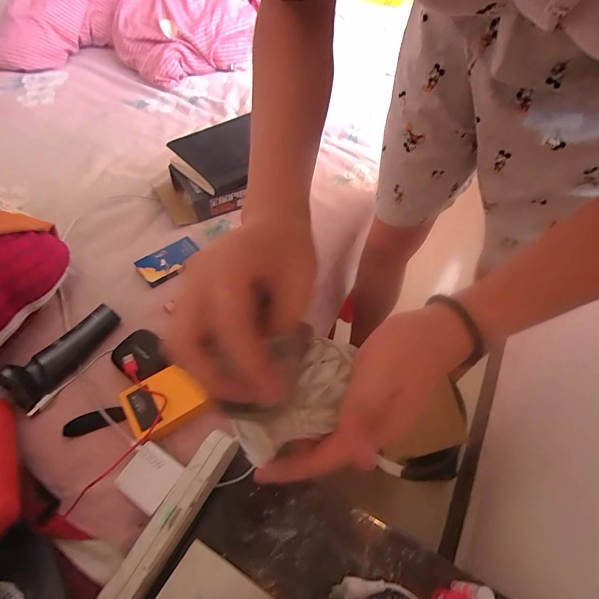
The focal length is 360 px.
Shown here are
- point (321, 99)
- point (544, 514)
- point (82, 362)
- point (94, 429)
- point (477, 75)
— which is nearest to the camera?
point (321, 99)

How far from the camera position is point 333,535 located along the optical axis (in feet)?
1.36

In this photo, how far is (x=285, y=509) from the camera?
42.4 centimetres

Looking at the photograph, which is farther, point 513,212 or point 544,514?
point 544,514

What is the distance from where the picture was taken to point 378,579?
383mm

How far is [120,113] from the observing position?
918 mm

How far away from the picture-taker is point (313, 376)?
0.693ft

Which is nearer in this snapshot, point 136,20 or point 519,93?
point 519,93

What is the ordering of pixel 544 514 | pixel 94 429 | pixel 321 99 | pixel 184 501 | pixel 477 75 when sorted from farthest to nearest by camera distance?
1. pixel 544 514
2. pixel 94 429
3. pixel 477 75
4. pixel 184 501
5. pixel 321 99

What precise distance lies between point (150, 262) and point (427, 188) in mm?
455

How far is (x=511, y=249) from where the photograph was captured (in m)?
0.52

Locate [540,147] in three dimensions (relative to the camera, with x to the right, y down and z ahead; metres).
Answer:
(0.285, -0.179, 0.421)

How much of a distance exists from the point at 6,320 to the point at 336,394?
47.8 centimetres

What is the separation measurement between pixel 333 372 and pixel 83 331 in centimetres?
43.7

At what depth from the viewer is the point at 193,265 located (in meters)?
0.19

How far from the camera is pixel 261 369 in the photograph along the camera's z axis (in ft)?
0.57

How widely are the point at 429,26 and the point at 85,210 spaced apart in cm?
62.8

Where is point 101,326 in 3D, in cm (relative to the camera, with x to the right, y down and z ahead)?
(-28.2, 4.0, 52.2)

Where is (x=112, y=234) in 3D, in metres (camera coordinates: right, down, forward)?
(-0.330, -0.115, 0.655)

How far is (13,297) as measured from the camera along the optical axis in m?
0.48

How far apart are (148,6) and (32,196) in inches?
24.59

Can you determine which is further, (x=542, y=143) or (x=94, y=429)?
(x=94, y=429)

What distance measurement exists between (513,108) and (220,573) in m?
0.61
